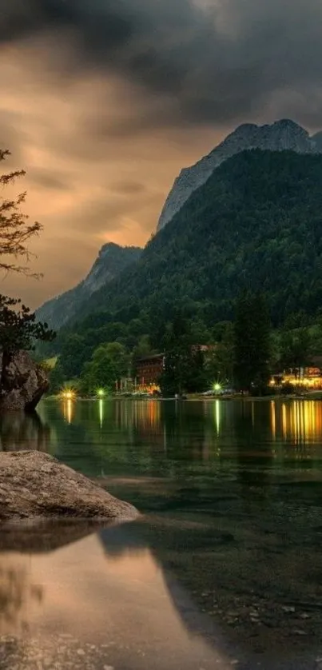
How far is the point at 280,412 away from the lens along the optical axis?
68.0 metres

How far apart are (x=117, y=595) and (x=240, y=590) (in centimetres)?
169

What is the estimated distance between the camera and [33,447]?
1153 inches

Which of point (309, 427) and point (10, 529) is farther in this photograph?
point (309, 427)

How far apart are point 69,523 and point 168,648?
6.62 metres

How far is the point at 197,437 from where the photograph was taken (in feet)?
120

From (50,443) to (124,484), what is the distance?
48.5 feet

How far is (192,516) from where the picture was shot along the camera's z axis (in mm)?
13625

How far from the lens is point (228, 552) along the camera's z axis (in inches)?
417

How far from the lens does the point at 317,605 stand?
802 cm

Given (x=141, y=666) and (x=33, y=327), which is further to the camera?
(x=33, y=327)

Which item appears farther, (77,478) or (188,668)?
(77,478)

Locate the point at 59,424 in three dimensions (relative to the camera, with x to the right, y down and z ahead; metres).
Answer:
(-8.50, 7.53, 52.47)

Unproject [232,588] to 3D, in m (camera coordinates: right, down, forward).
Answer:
(0.99, 3.53, 8.73)

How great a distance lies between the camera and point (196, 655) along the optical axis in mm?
6488

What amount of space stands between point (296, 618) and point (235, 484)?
10783mm

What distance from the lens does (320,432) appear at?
129 ft

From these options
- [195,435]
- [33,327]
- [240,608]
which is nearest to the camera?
[240,608]

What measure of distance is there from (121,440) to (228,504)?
68.5ft

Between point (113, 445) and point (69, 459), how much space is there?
265 inches

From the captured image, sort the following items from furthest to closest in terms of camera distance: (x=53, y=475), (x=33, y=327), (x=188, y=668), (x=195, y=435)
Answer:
(x=33, y=327) → (x=195, y=435) → (x=53, y=475) → (x=188, y=668)

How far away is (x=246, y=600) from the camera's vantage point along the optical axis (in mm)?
8195

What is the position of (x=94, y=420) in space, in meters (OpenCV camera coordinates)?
(-6.46, 8.37, 61.00)
